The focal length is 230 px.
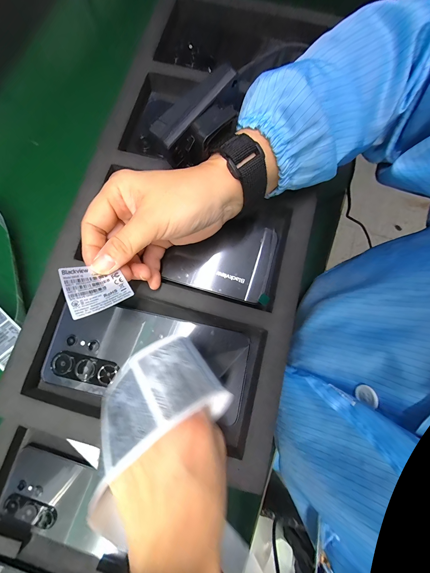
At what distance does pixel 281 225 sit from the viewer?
0.24 metres

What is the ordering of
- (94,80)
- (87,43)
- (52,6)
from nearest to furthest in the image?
(52,6) → (87,43) → (94,80)

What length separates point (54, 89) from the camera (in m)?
1.47

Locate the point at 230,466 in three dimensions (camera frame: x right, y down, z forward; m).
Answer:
(0.010, 0.137, 0.174)

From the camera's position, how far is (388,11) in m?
0.17

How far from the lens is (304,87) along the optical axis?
157 millimetres

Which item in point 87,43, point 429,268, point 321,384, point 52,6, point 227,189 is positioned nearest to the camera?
point 227,189

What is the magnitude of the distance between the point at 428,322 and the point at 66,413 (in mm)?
284

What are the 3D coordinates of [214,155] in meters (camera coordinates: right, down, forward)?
(-0.002, -0.094, 0.170)

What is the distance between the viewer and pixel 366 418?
0.19 m

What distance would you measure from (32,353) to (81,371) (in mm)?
42

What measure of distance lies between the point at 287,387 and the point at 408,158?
0.751 feet

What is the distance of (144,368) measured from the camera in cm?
12.9

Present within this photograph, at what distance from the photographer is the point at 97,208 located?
0.516ft

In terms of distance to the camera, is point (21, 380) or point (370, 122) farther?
point (370, 122)

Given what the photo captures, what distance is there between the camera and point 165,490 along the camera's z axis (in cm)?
12.3

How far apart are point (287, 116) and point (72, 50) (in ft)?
6.34

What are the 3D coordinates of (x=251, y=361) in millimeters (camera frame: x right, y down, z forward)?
(31, 69, 211)

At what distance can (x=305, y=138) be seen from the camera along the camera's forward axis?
17.0 centimetres

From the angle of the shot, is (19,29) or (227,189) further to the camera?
(19,29)

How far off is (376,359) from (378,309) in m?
0.04

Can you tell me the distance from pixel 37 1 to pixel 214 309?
1.94 meters

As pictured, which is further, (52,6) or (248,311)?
(52,6)
